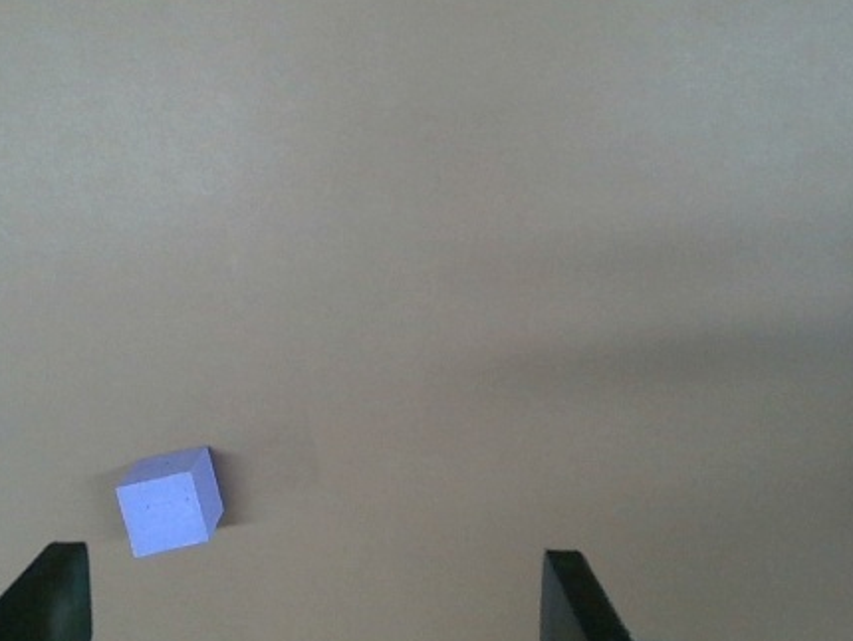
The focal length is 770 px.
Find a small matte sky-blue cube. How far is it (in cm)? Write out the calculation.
Location: (167, 497)
Edges: (121, 513), (217, 490)
Span in pixels = √((217 − 121)² + (513 − 490)²) = 99 px
Actual span ≈ 7.6 cm
Depth = focal length × actual span / span in pixels = 770 × 7.6 / 99 = 59.1 cm
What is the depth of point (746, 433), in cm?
63.6
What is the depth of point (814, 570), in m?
0.653
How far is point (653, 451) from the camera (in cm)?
64.0
